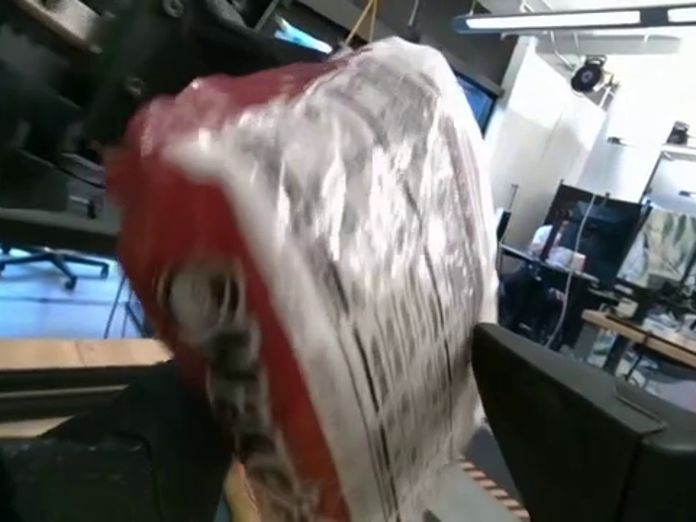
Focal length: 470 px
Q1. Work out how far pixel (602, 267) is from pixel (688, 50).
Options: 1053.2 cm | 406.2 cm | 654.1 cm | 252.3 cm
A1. 252.3 cm

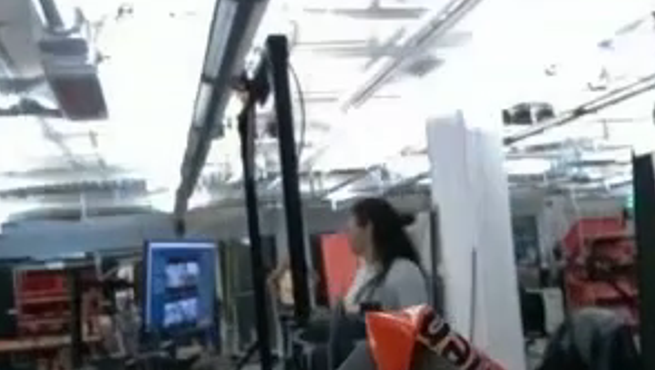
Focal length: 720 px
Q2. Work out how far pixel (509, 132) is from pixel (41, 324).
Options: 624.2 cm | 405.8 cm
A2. 405.8 cm

